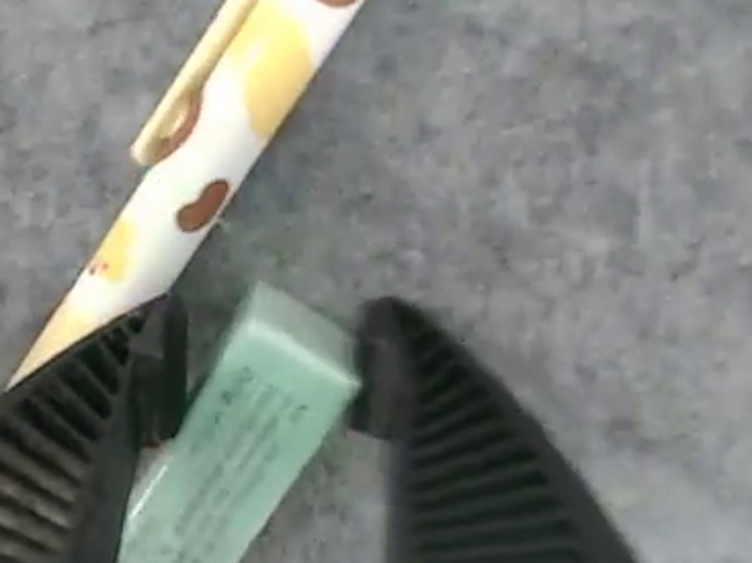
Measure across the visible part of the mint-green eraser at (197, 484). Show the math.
True span ≈ 1.7 cm
Edge pixels: (155, 458), (263, 525)
Span in the image = √((263 − 155)² + (525 − 458)²) = 127 px
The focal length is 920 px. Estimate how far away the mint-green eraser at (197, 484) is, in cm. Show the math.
Distance from the camera = focal length × true span / span in the image = 920 × 1.7 / 127 = 12.3 cm
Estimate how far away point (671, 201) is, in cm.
11.7
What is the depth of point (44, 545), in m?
0.084
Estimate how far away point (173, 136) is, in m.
0.122
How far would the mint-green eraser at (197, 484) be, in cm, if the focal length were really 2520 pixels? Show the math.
Distance from the camera = focal length × true span / span in the image = 2520 × 1.7 / 127 = 33.7 cm
